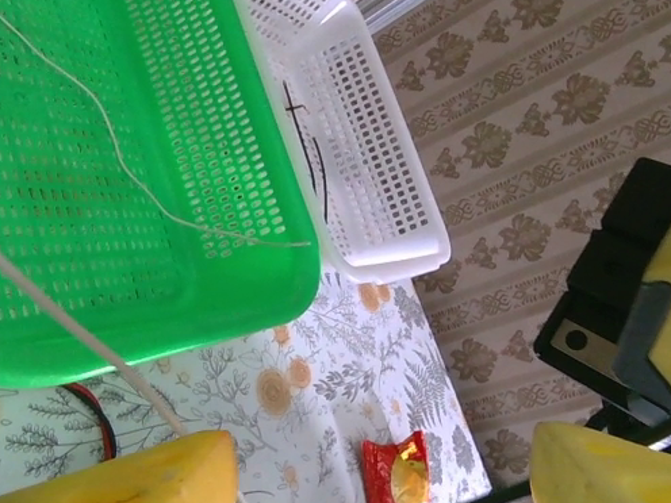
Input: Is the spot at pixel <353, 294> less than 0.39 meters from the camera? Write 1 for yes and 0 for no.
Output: 0
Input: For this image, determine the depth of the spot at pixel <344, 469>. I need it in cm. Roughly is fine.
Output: Approximately 47 centimeters.
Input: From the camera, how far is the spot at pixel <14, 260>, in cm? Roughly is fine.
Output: Approximately 31 centimeters.
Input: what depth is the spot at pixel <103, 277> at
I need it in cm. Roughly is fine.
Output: Approximately 35 centimeters.
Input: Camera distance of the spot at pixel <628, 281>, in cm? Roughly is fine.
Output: Approximately 14 centimeters.
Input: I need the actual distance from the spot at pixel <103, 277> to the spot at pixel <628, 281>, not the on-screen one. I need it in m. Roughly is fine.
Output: Approximately 0.31 meters.
